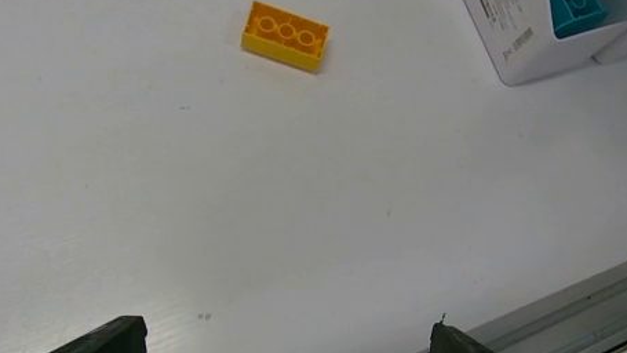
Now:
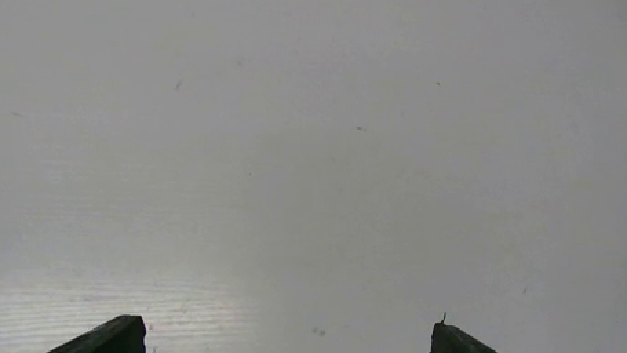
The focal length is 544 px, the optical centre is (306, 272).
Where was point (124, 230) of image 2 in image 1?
out of view
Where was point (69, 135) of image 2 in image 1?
out of view
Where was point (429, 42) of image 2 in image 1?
[226, 3]
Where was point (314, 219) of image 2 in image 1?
[167, 210]
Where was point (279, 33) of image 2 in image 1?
[71, 37]
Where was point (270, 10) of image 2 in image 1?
[54, 15]
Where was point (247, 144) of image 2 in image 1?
[74, 157]
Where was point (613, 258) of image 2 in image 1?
[461, 157]
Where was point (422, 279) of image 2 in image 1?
[290, 233]
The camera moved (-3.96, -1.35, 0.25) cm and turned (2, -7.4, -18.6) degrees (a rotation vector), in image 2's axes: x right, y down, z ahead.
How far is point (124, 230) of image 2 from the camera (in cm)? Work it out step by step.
Match in image 1: out of view, so can't triangulate
Estimated depth ≈ 38.2 cm
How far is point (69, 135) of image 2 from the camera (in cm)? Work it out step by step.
Match in image 1: out of view, so can't triangulate
Estimated depth ≈ 38.8 cm
